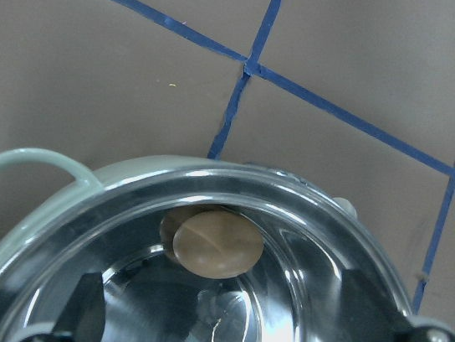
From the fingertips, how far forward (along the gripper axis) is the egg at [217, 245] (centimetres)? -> 9.0
